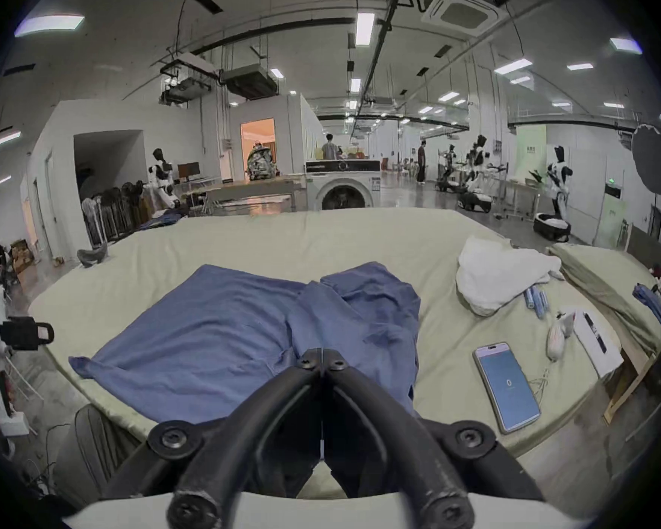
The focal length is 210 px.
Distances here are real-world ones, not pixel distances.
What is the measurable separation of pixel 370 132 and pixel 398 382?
26.906 feet

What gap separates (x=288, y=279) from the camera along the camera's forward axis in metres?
0.504

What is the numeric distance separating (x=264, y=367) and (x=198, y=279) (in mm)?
355

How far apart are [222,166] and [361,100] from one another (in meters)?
5.392

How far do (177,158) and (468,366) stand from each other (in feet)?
21.596

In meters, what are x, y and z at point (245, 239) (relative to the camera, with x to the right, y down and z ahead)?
(-0.321, -0.094, 0.761)

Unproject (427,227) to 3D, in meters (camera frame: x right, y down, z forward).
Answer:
(0.398, -0.148, 0.810)

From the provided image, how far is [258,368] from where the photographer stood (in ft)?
0.909

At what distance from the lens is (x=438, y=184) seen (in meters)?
6.020

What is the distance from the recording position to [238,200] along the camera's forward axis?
4.896ft

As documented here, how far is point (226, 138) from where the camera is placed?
525.2cm

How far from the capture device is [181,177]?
4.280 meters

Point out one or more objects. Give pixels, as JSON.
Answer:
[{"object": "phone", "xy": [506, 386]}]

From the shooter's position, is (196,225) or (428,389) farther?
(196,225)

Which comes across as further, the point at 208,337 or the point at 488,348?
the point at 208,337

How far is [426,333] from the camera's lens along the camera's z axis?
331mm

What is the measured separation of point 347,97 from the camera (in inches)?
242.71

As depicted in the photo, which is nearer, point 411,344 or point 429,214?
point 411,344
